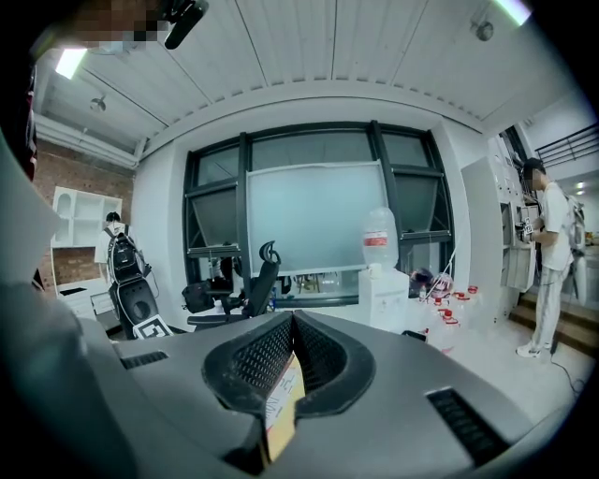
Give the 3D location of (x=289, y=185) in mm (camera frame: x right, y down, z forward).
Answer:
(-80, -615, 1525)

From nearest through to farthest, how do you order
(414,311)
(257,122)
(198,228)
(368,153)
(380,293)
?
1. (380,293)
2. (414,311)
3. (257,122)
4. (368,153)
5. (198,228)

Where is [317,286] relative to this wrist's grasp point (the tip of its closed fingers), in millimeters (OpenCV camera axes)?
(250, 484, 1497)

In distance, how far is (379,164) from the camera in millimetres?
1395

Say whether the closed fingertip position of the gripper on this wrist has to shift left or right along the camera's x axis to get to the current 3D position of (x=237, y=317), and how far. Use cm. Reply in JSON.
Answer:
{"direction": "left", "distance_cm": 54.0}

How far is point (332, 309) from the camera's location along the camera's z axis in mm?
1389

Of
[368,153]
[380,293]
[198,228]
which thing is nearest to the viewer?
[380,293]

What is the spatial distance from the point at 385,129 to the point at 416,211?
1.148 metres

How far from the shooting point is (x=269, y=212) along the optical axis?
5.094ft

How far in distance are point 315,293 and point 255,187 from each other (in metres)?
1.428

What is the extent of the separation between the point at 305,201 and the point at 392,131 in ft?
5.175

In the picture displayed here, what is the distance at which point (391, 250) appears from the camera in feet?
2.885

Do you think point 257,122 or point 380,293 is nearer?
point 380,293

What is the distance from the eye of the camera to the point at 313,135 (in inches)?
61.10

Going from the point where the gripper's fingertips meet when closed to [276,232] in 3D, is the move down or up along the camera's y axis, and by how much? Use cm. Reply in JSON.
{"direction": "up", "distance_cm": 14.4}

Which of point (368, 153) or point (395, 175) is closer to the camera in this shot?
point (395, 175)

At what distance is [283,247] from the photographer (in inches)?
60.89

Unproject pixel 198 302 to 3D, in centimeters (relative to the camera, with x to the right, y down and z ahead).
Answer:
(-110.3, 69.8, 134.5)

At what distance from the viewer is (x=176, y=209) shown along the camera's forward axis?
147.3 centimetres

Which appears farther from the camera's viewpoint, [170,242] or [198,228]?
[198,228]

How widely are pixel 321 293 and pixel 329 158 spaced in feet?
5.306

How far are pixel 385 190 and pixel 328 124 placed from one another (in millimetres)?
1039

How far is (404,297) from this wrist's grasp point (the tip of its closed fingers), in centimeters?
111.2

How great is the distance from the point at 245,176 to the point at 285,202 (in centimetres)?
58.0

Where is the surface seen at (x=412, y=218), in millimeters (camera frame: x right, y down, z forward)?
(1446, -280, 1486)

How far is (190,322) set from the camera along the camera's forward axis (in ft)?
2.023

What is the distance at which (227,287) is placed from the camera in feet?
5.520
